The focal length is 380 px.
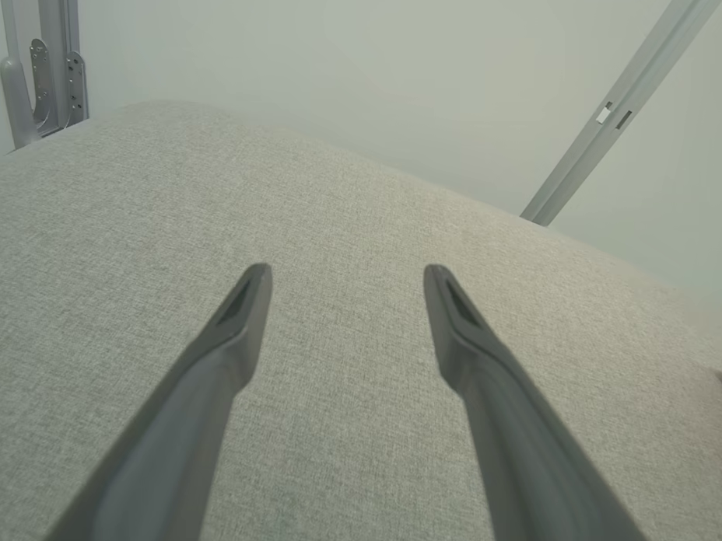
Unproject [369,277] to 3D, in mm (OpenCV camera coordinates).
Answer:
(6, 4, 276)

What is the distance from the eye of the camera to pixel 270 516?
158 millimetres

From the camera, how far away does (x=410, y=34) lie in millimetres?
630

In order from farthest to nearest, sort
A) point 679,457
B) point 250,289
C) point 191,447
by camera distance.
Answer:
point 679,457 → point 250,289 → point 191,447

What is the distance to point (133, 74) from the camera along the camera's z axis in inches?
27.78

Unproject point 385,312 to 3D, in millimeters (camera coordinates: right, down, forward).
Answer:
(16, 27, 255)

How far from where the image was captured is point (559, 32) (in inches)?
24.07

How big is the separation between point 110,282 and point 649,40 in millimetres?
821

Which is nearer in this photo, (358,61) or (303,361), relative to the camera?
(303,361)

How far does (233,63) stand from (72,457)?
28.39 inches

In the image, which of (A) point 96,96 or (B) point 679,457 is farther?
(A) point 96,96

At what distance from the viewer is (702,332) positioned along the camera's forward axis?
401 mm

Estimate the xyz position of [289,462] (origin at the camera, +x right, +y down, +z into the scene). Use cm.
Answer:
(-3.3, 8.8, 17.3)

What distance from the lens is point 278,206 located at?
0.998ft

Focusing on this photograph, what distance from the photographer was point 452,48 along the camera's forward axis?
2.095ft

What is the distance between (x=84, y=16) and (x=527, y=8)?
2.604 feet

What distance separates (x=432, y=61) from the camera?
0.65 metres

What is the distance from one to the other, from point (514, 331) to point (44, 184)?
0.35 m

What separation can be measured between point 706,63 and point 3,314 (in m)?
0.95

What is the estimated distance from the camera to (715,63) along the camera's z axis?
618 millimetres

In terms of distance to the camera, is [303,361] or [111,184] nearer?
[303,361]

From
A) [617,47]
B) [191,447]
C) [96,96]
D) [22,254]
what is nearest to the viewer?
[191,447]

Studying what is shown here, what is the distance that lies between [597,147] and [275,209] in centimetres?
68.4
